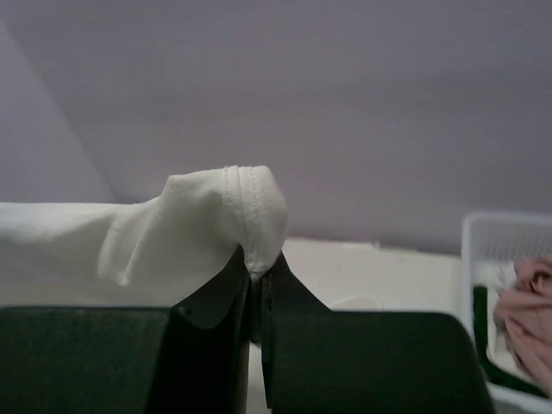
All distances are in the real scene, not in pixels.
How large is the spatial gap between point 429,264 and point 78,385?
2.468 ft

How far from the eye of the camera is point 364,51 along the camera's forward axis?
519 millimetres

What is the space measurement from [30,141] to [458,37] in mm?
887

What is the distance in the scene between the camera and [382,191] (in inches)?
26.85

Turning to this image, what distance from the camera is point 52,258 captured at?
6.34 inches

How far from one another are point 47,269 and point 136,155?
0.75 meters

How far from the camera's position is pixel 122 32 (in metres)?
0.64

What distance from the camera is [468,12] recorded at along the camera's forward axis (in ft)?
1.46

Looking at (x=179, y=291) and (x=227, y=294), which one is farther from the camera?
(x=179, y=291)

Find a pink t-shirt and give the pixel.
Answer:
[526, 302]

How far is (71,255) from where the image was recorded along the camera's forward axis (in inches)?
6.26

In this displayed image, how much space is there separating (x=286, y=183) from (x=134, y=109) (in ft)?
1.25

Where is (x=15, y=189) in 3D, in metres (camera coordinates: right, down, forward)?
(-0.592, -0.052, 0.758)

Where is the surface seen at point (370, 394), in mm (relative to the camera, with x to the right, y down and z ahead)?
(8, 16, 29)

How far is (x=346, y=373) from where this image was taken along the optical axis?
0.03m

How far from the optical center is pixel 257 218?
10.6 cm

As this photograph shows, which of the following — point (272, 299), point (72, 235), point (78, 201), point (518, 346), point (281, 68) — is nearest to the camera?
point (272, 299)

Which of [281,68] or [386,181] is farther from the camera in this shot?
[386,181]
